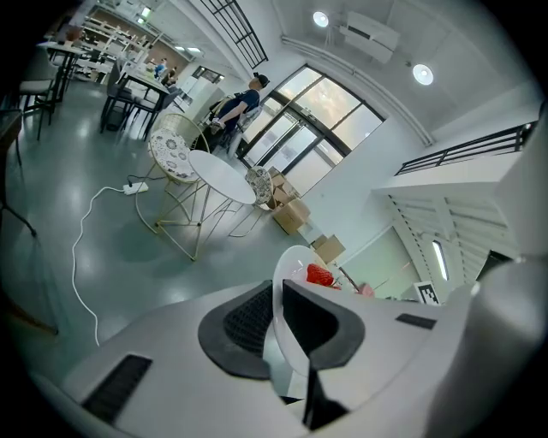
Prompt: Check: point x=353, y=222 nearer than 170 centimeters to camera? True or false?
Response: false

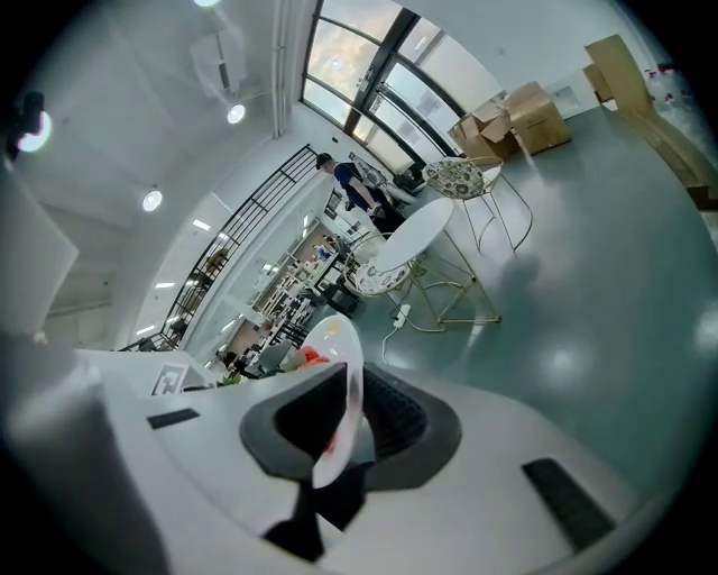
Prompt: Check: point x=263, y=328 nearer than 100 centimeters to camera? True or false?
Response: false

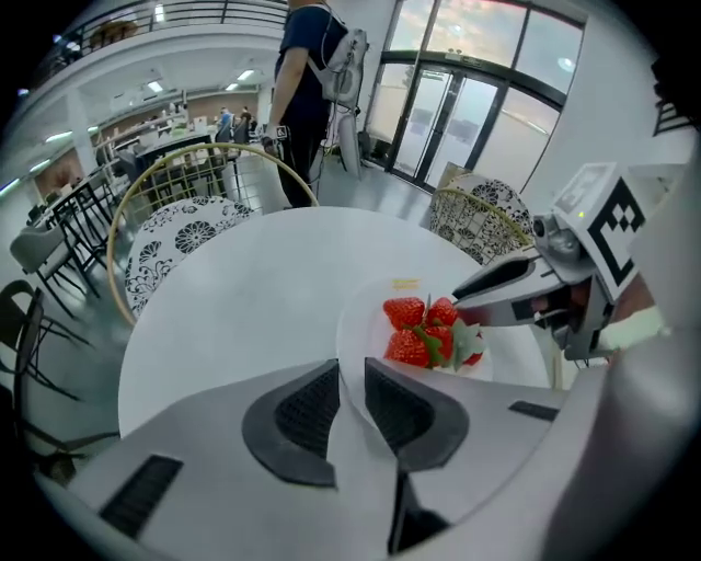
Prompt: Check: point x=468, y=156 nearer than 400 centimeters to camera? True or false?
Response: true

